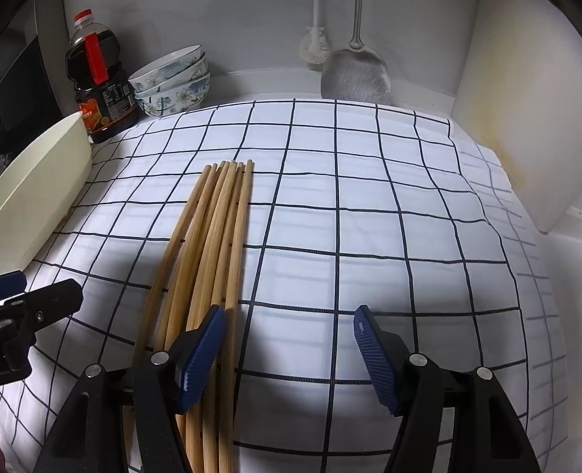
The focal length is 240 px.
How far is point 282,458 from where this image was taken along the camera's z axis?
0.260 ft

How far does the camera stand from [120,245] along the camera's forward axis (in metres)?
0.161

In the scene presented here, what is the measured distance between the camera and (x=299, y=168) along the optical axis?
0.208 m

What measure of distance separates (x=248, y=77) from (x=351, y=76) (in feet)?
0.587

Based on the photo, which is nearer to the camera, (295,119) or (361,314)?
(361,314)

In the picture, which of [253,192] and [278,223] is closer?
[278,223]

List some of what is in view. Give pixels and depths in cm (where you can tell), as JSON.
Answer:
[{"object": "brush", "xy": [314, 48], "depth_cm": 28.2}, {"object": "white board", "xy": [525, 103]}, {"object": "dark sauce bottle", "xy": [98, 91]}, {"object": "metal spatula", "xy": [355, 75], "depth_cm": 24.6}]

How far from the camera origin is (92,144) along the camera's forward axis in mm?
297

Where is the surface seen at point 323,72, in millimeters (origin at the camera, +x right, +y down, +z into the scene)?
(41, -210, 259)

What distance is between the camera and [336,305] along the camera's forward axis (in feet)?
0.432

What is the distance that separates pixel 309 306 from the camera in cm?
13.2

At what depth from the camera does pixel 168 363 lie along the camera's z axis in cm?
6.8

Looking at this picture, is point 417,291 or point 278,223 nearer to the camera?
point 417,291

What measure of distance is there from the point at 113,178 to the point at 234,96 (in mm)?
235

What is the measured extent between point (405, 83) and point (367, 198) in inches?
11.61

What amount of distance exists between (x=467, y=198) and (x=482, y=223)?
32mm

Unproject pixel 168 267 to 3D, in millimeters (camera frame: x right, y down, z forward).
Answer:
(-81, 20, 146)

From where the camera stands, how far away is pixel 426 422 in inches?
1.70
